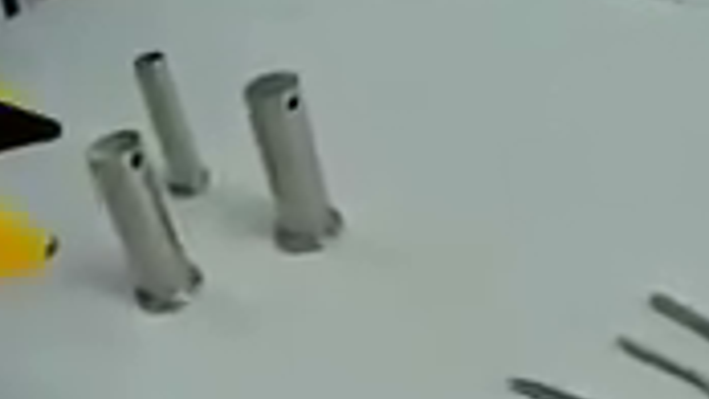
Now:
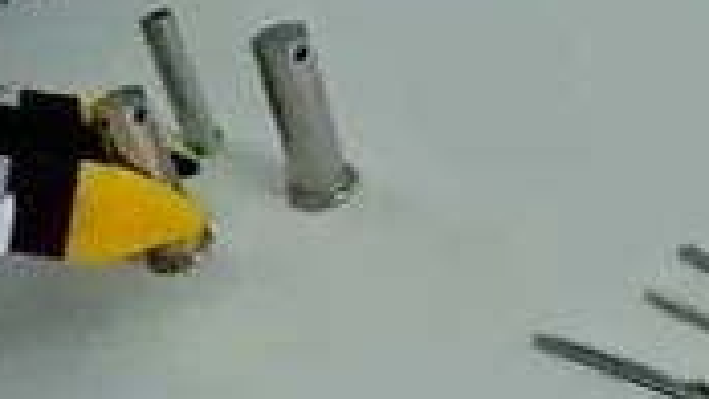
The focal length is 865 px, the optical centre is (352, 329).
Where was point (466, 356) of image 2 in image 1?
[445, 397]
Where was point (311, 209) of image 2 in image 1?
[296, 251]
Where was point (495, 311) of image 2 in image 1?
[470, 354]
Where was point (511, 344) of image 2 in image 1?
[486, 386]
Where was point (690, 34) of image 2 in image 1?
[662, 83]
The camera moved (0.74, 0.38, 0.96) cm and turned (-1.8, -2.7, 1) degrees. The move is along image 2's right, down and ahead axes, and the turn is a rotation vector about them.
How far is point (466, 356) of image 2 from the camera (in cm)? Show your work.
Match in image 1: (445, 397)
Lens distortion: small
Corrected for the turn = (445, 397) rotated by (1.8, 2.7, -1) degrees = (487, 368)
Shift in x = 487 − 466 = 21 px
Pixels from centre = 487 − 352 = 135 px
Depth = (focal length × move right − pixels from centre × move ahead) / shift = (865 × 0.74 − 135 × 0.96) / 21 = (640.1 − 129.6) / 21 = 510.5 / 21 = 24.3 cm
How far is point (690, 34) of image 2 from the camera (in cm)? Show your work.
Match in image 1: (662, 83)
Lens distortion: too large to triangulate
Estimated depth ≈ 34.3 cm
